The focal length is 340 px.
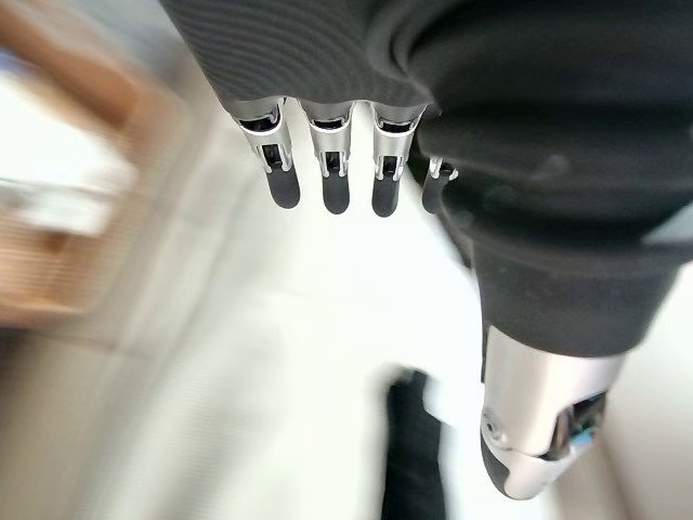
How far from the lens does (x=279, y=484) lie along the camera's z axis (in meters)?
0.318

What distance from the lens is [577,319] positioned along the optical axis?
57 mm

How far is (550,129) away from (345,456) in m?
0.410

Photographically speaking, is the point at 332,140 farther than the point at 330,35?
Yes

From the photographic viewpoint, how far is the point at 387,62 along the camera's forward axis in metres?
0.062

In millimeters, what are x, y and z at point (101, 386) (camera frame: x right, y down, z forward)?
(-266, 114, 353)

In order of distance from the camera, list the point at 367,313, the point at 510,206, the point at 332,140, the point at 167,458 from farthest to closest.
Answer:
the point at 367,313 > the point at 167,458 > the point at 332,140 > the point at 510,206

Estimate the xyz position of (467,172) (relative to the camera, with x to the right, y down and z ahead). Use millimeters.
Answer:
(21, -19, 61)

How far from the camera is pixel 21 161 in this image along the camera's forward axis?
1.105 ft

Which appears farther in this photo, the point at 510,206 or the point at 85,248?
the point at 85,248

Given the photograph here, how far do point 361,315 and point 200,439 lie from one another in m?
0.261

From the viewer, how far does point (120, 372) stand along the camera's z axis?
0.366 m

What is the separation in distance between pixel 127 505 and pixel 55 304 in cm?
22.1

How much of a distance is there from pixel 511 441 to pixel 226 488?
0.295 m

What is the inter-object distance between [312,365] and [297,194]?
26.6cm

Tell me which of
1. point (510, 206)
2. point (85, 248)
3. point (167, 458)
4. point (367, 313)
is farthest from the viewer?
point (367, 313)

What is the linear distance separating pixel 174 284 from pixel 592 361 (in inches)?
18.10

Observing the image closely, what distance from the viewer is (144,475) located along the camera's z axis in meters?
0.299

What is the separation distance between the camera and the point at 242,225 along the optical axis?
18.26 inches

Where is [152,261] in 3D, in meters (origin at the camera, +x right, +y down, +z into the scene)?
(-0.262, -0.022, 0.436)

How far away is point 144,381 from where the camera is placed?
13.50 inches

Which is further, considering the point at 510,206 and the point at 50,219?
the point at 50,219

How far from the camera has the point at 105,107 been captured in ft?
1.654
